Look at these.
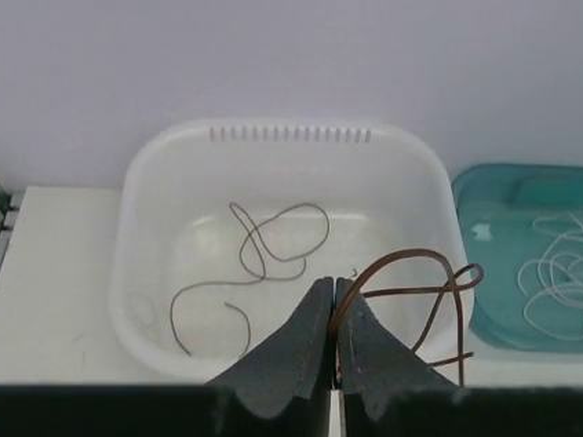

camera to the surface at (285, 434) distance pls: Roughly 4.6 cm
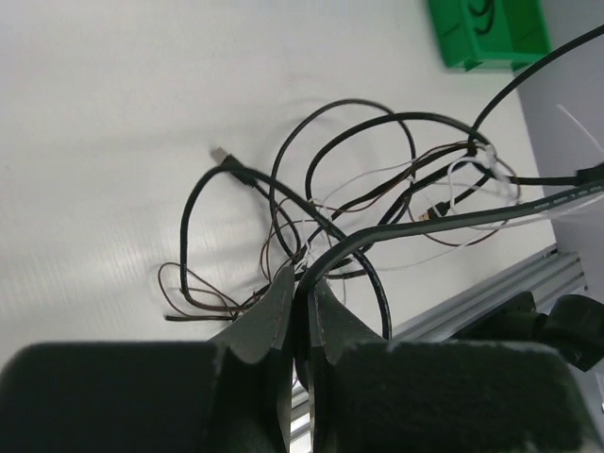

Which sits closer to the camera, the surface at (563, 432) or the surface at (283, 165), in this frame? The surface at (563, 432)
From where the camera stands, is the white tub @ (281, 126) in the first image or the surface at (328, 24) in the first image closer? The surface at (328, 24) in the first image
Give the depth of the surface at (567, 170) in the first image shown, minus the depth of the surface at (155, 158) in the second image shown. 33.8 cm
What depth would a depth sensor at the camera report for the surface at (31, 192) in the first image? Roughly 73.7 cm
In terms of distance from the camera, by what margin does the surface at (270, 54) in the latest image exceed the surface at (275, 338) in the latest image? Roughly 35.0 cm
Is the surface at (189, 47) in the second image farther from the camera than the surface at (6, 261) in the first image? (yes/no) No
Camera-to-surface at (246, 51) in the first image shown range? Roughly 54.4 cm
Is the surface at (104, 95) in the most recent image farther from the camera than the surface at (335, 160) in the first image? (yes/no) No
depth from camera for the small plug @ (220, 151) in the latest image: Roughly 38.5 cm
